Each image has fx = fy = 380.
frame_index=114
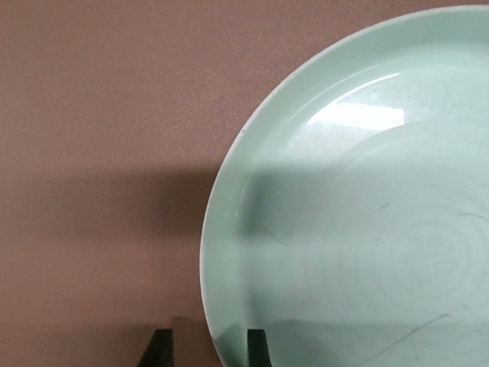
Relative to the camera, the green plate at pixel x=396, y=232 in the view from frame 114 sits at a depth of 0.162 m.
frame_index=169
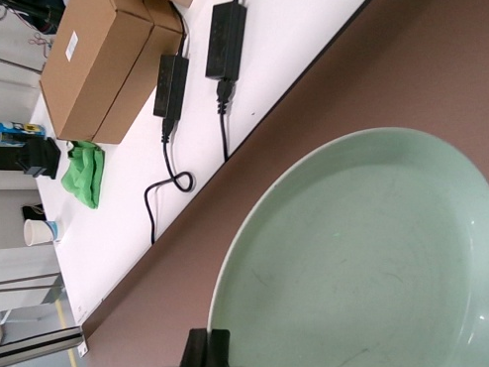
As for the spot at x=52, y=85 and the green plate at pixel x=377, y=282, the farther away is the spot at x=52, y=85.
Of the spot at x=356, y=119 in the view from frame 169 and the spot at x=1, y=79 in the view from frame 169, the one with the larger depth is the spot at x=1, y=79 in the view from frame 169.
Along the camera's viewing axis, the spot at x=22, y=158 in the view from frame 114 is 0.161 m out.
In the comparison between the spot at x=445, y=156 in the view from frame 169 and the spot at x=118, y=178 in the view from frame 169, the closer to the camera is the spot at x=445, y=156 in the view from frame 169.
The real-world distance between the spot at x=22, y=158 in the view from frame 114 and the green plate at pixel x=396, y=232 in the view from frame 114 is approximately 0.162 m.
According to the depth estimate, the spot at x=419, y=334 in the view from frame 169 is 0.186 m from the camera.
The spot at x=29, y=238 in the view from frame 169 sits 0.987 m from the camera.
